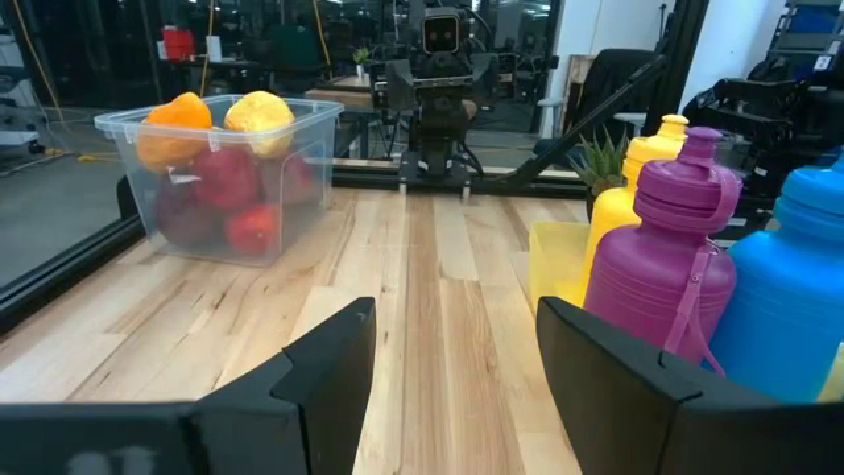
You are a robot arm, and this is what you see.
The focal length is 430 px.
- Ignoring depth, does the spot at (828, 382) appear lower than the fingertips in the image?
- yes
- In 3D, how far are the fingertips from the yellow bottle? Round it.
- 10 in
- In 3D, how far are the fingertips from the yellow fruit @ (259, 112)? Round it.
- 15 in
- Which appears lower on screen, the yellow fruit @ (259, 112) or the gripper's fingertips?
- the gripper's fingertips
